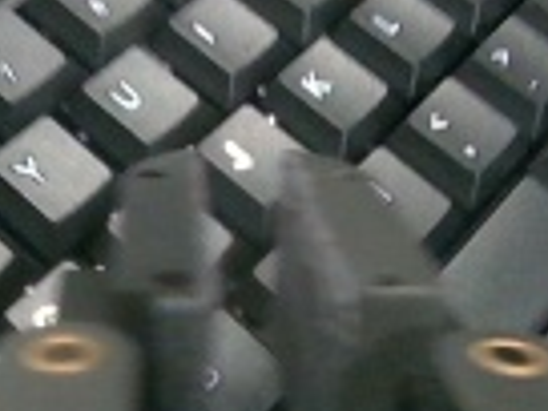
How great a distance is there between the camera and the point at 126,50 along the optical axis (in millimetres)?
141

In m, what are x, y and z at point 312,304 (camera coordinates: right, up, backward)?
(0.004, -0.010, -0.092)

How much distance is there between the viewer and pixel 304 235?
0.315 feet

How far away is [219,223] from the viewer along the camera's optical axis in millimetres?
126

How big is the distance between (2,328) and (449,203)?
6.8 cm

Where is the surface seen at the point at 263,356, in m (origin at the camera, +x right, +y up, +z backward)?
(-0.001, -0.020, -0.114)

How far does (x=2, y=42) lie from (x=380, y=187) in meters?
0.061

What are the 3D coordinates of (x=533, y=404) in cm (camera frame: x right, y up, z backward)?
(2.1, -1.6, -7.2)

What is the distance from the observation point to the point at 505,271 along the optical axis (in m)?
0.132

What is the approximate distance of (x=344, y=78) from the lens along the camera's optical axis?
14.2cm

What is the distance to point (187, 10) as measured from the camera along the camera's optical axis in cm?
14.3

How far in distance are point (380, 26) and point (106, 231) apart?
0.058 m

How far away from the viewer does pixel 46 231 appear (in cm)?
11.9

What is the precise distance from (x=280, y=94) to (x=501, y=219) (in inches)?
1.52

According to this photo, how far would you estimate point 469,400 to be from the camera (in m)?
0.073

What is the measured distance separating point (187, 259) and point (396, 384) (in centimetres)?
2.4

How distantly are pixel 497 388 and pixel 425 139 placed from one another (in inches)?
2.80

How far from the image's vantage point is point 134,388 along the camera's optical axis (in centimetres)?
7.4
